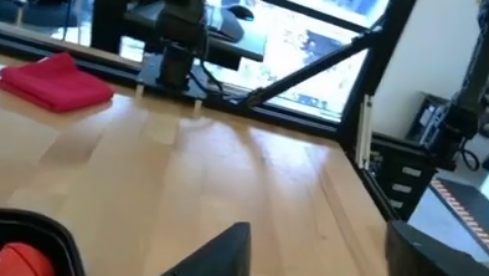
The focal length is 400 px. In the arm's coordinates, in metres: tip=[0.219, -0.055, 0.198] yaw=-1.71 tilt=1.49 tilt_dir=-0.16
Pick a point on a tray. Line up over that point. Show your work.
Tray: at (62, 254)
Going straight down, the gripper lands: below the image
Error right in the image ≈ -0.124 m
Error up in the image ≈ 0.154 m
Image right, in the arm's axes = (cos(yaw), sin(yaw)) = (cos(-1.71), sin(-1.71)) = (-0.139, -0.990)
Image up, in the arm's axes = (-sin(yaw), cos(yaw)) = (0.990, -0.139)
Move = error right · image right + error up · image up = -0.124 · (-0.139, -0.990) + 0.154 · (0.990, -0.139) = (0.170, 0.101) m
Goal = tip + move = (0.219, -0.055) + (0.170, 0.101) = (0.389, 0.046) m
Length of the move = √(0.170² + 0.101²) = 0.198 m
Lined up before moving (within 0.02 m)? 0.198 ≥ 0.02, so no
